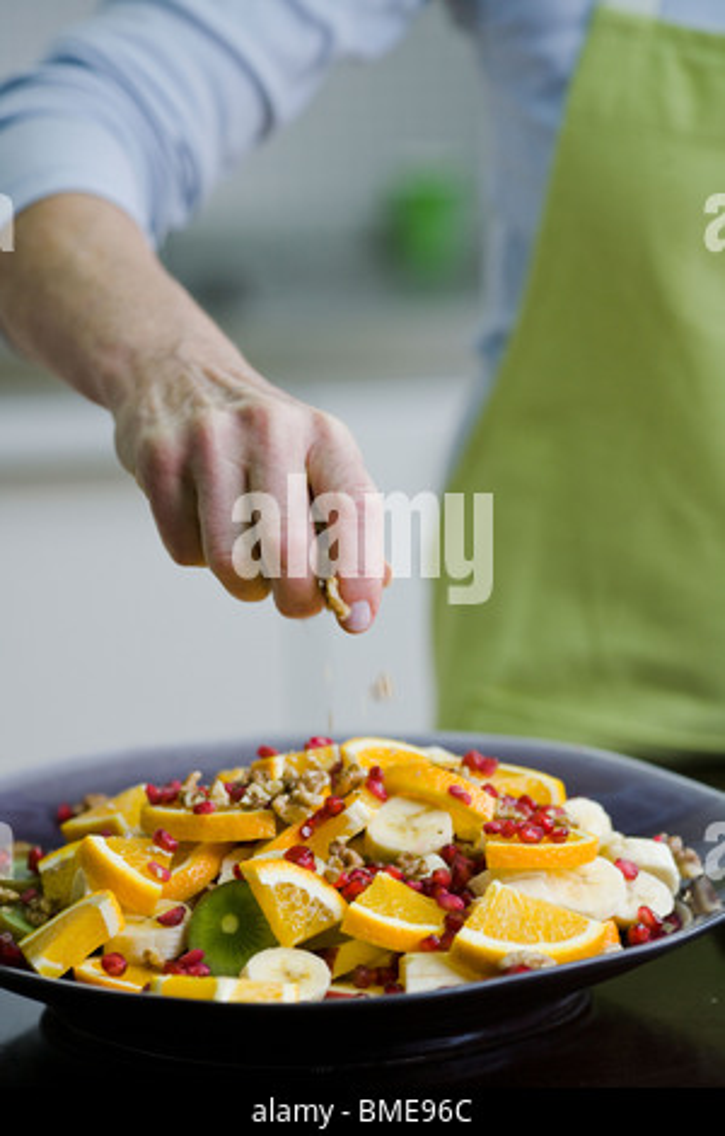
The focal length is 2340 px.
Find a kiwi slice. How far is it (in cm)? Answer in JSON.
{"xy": [228, 929], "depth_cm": 91.3}
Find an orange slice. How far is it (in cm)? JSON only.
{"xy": [525, 929], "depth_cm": 88.9}
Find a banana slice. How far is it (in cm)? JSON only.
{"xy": [569, 888], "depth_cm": 93.4}
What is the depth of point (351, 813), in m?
0.952
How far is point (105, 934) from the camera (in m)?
0.892
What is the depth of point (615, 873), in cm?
93.9
